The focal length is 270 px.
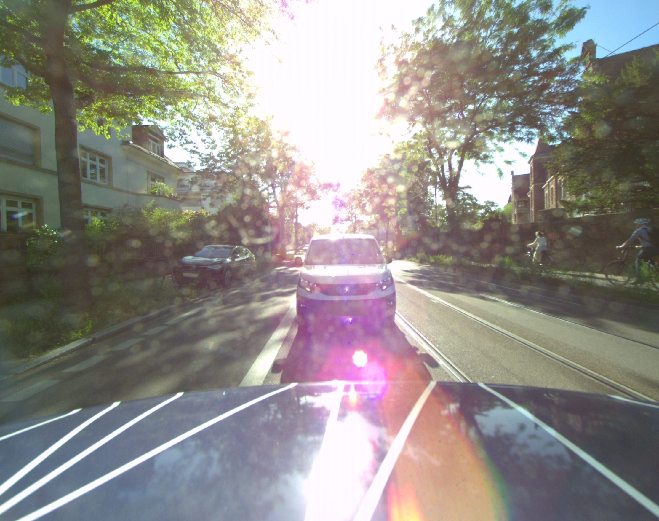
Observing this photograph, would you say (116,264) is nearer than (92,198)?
Yes

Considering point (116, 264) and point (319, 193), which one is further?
point (319, 193)

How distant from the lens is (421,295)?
844cm

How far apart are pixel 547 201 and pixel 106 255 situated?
6225 cm

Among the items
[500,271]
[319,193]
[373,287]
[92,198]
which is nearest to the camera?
[373,287]

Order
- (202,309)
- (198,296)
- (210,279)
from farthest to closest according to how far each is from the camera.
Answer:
(210,279), (198,296), (202,309)

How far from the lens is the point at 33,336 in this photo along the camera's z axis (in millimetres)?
4875

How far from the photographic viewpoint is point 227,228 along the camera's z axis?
88.4ft

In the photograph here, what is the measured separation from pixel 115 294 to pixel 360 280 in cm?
625

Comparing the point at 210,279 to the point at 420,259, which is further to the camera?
the point at 420,259

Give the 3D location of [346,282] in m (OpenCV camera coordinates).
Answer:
(0.30, 0.36, 4.53)

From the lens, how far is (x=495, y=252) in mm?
16409

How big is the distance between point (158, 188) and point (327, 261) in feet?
60.9

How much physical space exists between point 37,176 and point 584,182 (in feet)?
94.6

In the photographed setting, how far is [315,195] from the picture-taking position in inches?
1510

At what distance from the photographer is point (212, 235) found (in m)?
23.4

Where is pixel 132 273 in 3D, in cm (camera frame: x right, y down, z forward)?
(-811, 51, 1166)

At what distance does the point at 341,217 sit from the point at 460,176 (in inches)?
2327

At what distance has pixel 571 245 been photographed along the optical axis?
436 inches

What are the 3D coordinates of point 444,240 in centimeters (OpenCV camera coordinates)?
(1058, -182, 2410)

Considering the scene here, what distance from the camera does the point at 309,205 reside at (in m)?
42.5

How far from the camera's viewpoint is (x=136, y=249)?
1411cm

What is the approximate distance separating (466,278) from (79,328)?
1280 cm
